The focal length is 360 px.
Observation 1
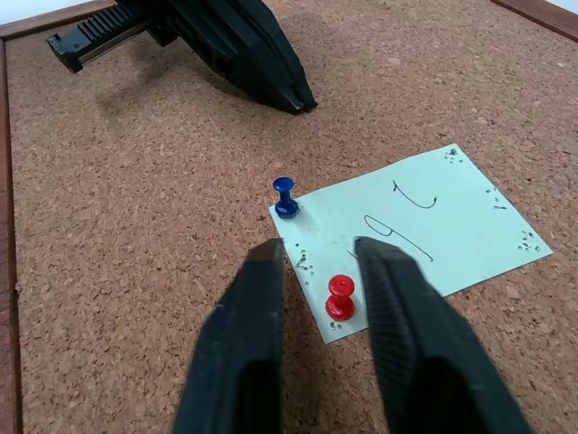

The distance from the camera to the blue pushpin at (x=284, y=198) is 12cm.
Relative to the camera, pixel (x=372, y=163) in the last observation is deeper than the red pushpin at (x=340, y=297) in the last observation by 4cm.
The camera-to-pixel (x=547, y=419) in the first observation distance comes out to 8cm.
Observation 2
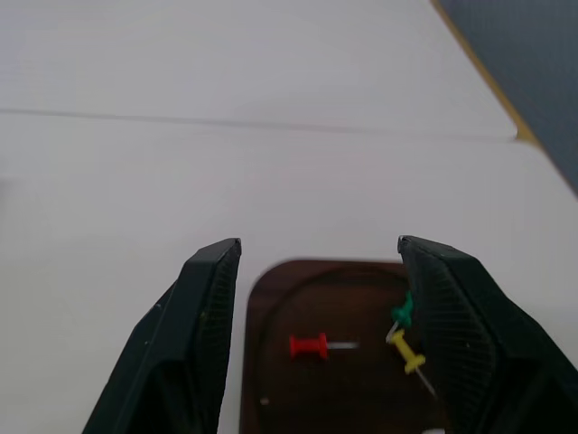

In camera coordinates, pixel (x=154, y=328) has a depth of 6cm.
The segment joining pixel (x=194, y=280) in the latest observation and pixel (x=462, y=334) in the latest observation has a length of 5cm.
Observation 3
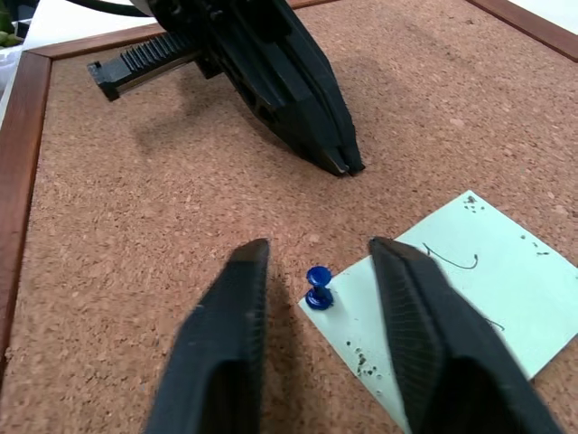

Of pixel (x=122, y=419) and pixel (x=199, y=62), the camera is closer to pixel (x=122, y=419).
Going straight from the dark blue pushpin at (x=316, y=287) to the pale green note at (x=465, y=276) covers 5cm.
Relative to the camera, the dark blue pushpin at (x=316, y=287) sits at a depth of 10cm.
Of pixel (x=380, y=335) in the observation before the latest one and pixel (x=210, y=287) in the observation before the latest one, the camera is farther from pixel (x=380, y=335) in the observation before the latest one.
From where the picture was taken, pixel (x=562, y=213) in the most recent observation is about 12cm away.
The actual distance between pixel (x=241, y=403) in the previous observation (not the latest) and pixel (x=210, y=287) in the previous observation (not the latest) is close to 8cm.
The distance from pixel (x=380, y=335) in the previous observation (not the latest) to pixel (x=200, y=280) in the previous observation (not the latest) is 10cm.
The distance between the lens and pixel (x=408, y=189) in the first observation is 13cm.
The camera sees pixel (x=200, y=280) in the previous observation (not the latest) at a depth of 7cm.
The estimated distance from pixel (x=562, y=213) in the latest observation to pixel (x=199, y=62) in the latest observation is 15cm.
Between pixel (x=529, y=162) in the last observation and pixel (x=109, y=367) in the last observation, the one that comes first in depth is pixel (x=109, y=367) in the last observation.
